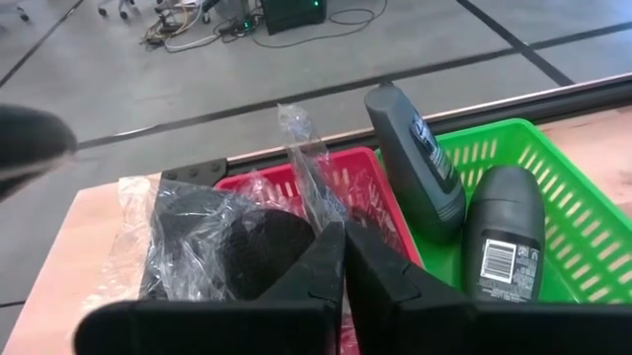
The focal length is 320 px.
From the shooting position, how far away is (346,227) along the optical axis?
0.330ft

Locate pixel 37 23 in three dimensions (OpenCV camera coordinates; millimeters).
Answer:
(-3137, -1759, 3538)

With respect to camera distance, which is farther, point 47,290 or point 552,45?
point 552,45

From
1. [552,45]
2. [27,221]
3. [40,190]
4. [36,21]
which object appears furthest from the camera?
[36,21]

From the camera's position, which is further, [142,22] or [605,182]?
[142,22]

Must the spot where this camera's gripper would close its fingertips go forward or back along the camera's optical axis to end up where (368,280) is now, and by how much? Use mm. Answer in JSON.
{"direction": "back", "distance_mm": 35}

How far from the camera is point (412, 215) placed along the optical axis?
201 millimetres

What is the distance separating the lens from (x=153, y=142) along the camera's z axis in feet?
6.038

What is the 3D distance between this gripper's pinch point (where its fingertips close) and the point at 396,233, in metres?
0.078

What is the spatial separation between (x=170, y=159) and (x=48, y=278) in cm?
158.5

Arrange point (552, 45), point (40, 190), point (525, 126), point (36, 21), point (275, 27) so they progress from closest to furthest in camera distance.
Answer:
point (525, 126)
point (40, 190)
point (552, 45)
point (275, 27)
point (36, 21)

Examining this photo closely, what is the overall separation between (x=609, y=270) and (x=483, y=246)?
0.203 ft

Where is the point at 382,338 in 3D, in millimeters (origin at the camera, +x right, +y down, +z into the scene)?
(13, 33, 66)

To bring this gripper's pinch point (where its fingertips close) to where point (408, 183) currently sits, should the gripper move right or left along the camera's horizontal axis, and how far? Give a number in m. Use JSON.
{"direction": "right", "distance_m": 0.042}

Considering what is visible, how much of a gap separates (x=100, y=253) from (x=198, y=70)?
236.3cm

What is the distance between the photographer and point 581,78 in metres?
1.669

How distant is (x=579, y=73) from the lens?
1.697 m

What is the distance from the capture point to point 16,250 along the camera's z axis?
143.4 centimetres

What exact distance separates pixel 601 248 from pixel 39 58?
4.057 metres

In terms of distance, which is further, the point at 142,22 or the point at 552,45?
the point at 142,22

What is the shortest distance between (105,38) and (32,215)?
86.88 inches

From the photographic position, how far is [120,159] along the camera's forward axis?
69.95 inches

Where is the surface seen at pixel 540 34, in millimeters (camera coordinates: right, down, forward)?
(1417, -933, 2010)

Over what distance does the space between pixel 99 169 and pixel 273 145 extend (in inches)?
38.54

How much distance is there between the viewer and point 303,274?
6.7 cm

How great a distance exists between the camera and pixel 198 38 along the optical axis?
2706 millimetres

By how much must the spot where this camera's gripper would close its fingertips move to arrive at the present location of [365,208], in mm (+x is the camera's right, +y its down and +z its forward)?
(22, 0, 107)
